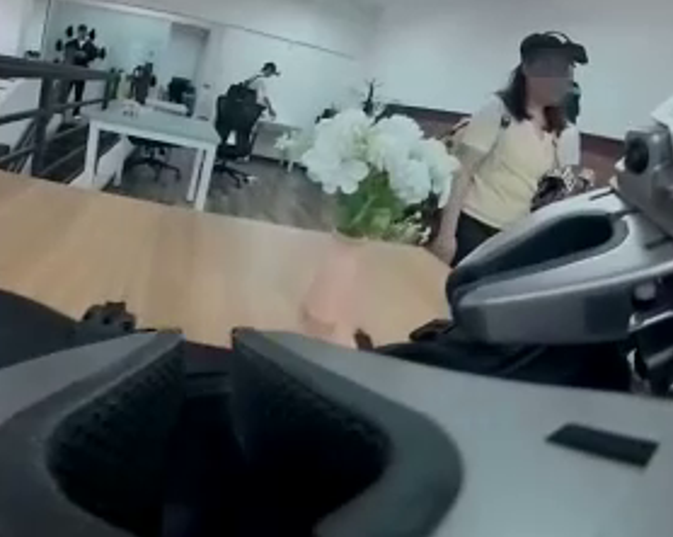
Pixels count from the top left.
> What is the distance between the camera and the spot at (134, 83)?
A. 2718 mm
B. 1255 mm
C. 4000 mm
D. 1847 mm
A. 2718 mm
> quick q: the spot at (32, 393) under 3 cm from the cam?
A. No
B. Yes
A. No
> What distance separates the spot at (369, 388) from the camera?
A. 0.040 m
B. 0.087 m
B. 0.087 m
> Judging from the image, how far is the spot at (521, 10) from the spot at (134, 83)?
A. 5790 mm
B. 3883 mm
B. 3883 mm
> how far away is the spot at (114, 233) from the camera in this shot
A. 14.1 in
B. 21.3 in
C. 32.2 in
B. 21.3 in
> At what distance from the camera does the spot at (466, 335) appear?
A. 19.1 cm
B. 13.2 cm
A. 19.1 cm
